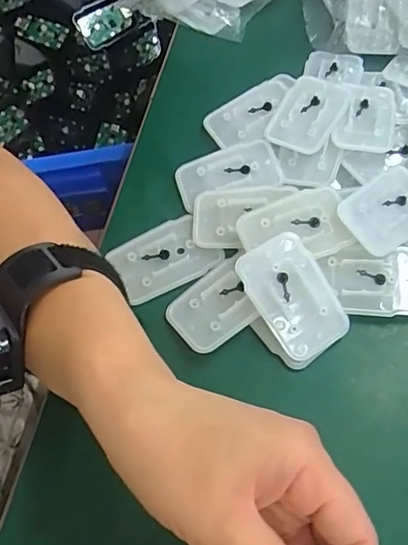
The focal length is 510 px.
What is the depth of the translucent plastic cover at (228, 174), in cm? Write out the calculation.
Opposite edges: (178, 190), (277, 159)
True span ≈ 7.0 cm
Apparent span = √((277 - 178)² + (190 - 159)²) = 104 px
Depth = focal length · true span / apparent span = 510 · 7.0 / 104 = 34.3 cm
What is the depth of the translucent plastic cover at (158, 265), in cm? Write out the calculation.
Opposite edges: (128, 298), (222, 249)
True span ≈ 6.7 cm
Apparent span = √((222 - 128)² + (298 - 249)²) = 106 px
Depth = focal length · true span / apparent span = 510 · 6.7 / 106 = 32.2 cm
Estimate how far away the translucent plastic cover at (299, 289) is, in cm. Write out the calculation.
Opposite edges: (259, 245), (326, 349)
True span ≈ 7.2 cm
Apparent span = √((326 - 259)² + (349 - 245)²) = 124 px
Depth = focal length · true span / apparent span = 510 · 7.2 / 124 = 29.6 cm
